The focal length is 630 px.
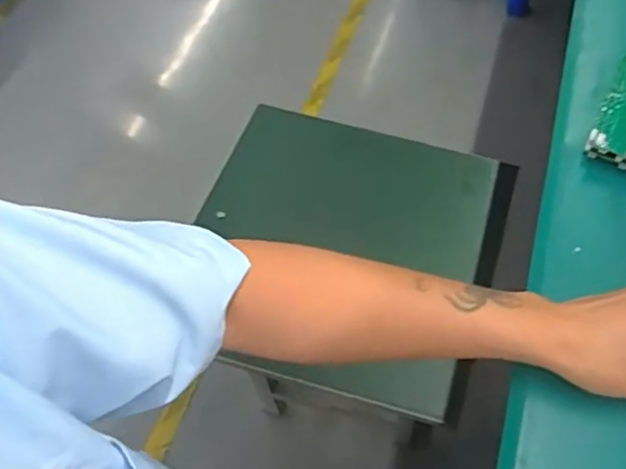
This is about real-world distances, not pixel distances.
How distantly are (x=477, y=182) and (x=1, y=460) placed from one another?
0.705 metres

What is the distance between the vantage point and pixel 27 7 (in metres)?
1.863

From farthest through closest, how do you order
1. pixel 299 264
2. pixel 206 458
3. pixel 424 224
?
pixel 206 458, pixel 424 224, pixel 299 264

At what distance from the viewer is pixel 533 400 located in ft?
1.383

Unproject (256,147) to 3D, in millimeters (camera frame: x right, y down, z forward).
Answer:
(-75, -121, 900)

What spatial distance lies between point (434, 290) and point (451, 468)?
791 mm

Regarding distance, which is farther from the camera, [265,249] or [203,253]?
[265,249]

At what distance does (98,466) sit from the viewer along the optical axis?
30.6 cm

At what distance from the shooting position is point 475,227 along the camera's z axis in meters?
0.833

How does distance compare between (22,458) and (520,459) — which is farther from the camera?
(520,459)

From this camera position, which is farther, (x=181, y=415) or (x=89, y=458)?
(x=181, y=415)

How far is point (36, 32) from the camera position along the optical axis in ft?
6.133

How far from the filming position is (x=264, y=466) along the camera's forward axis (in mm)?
1167

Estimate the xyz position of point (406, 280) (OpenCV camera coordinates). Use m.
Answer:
(0.064, 0.031, 0.421)

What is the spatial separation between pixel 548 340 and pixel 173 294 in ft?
0.770

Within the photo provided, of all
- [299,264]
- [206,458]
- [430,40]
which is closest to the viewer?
[299,264]

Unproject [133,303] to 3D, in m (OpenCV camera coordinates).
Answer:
(-0.090, 0.035, 0.334)

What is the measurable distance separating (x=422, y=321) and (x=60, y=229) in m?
0.219

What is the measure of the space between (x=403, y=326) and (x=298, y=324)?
7.0 cm

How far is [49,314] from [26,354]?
0.020m

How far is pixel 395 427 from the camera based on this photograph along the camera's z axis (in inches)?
45.07

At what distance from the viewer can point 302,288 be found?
41.6 centimetres

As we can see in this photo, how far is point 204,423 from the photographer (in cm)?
118.8
